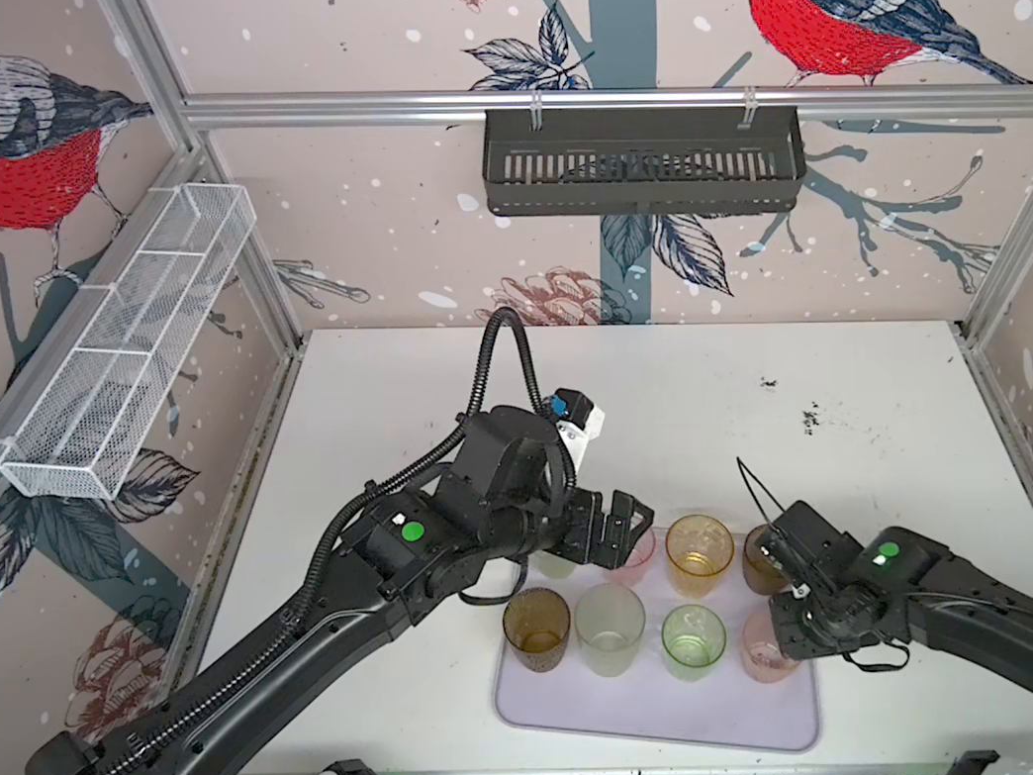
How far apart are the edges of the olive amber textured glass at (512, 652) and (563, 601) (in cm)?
11.4
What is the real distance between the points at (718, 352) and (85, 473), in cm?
88.9
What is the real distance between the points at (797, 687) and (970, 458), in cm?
46.3
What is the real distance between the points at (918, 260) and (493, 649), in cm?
88.6
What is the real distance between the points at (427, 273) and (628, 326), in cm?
34.9
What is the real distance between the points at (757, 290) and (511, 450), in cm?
79.7
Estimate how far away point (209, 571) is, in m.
1.00
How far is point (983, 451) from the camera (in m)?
1.08
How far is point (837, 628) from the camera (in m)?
0.65
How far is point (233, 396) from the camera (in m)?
1.17
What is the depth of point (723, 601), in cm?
91.9
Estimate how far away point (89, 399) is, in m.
0.74
